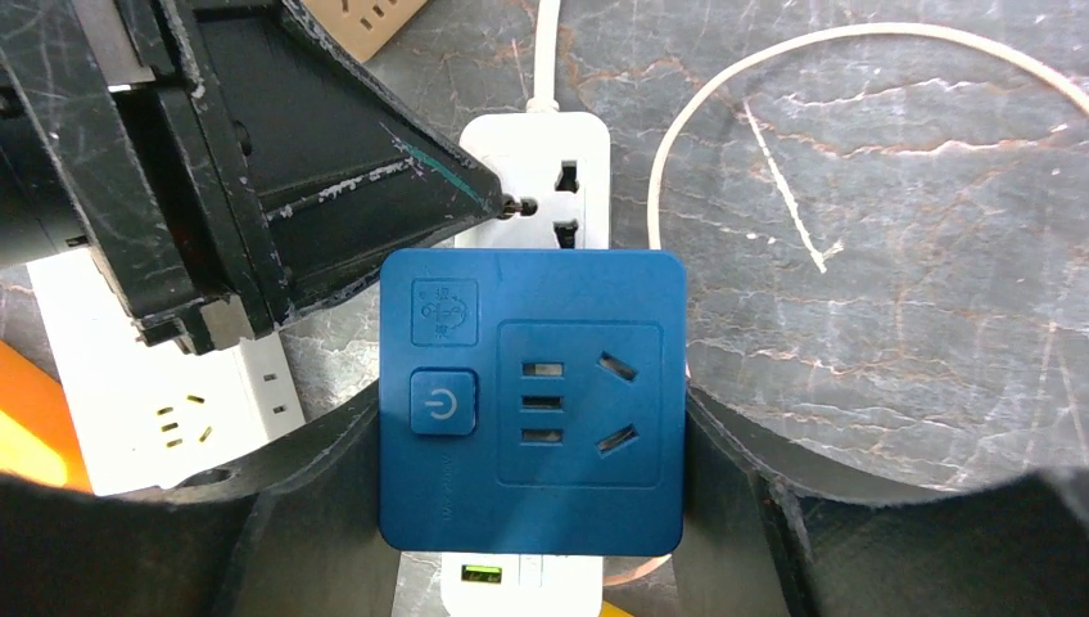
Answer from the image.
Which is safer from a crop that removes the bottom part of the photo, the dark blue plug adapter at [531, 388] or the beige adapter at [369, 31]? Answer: the beige adapter
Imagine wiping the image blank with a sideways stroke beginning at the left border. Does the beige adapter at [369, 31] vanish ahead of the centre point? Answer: yes
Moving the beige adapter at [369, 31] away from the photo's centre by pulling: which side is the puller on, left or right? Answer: left
